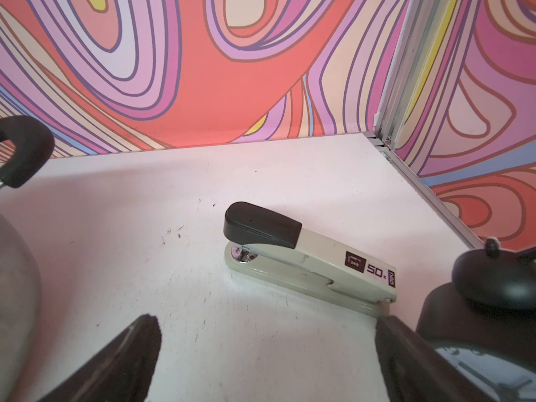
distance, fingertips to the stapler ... 9.6 cm
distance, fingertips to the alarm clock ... 10.9 cm
